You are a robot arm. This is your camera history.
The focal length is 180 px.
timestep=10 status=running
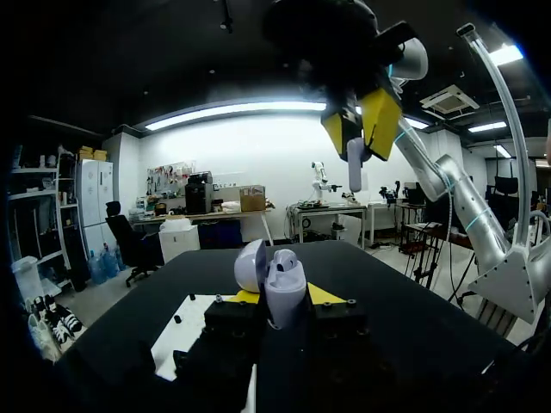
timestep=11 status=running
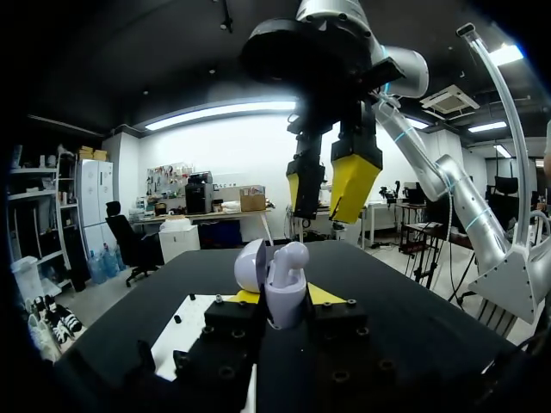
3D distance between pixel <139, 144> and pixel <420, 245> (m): 5.90
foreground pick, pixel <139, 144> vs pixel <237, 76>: pixel <237, 76>
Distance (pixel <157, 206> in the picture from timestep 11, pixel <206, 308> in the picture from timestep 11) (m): 3.44
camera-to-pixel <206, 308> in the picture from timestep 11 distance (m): 0.29
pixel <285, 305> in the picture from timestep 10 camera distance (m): 0.10
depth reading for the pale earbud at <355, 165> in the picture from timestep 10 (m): 0.09
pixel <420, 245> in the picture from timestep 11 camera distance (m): 2.45
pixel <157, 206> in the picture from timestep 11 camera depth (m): 2.80
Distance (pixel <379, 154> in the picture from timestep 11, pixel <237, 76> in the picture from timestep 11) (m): 3.45
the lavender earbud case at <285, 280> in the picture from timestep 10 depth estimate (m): 0.10
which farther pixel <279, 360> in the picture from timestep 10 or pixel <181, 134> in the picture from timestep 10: pixel <181, 134> in the picture from timestep 10
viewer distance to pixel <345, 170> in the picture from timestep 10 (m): 3.13
